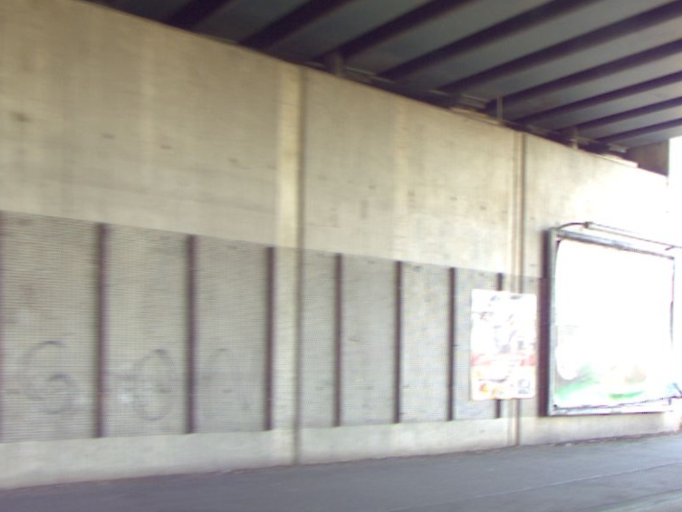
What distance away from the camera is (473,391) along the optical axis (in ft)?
40.8

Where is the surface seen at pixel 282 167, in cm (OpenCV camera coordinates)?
(-68, -96, 1040)

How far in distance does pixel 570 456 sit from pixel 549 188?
419 centimetres

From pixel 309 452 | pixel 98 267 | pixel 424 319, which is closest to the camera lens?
pixel 98 267

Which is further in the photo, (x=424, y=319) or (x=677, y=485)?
(x=424, y=319)

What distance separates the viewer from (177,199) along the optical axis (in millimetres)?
9301

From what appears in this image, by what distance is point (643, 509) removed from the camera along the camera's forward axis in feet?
28.5

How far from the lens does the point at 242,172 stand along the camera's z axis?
9.94 meters

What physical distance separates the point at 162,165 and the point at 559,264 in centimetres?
684

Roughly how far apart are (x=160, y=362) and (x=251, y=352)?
1.16 m

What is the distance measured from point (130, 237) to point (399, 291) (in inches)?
154

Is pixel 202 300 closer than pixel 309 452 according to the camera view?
Yes

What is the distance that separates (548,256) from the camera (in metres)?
13.8

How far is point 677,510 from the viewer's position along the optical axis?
8.86 metres

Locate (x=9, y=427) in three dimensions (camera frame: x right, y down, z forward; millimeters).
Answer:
(-2986, 1471, 7852)

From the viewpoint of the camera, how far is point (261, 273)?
9987mm

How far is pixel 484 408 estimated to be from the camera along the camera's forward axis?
12.5 meters

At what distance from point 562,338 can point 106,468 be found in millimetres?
7756

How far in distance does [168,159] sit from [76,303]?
1759 millimetres

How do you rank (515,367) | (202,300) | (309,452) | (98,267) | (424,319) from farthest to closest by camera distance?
1. (515,367)
2. (424,319)
3. (309,452)
4. (202,300)
5. (98,267)

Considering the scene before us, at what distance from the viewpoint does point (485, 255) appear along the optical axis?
12.8 m

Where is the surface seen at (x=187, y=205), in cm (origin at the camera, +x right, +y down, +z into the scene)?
(-161, -50, 941)

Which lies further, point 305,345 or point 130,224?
point 305,345
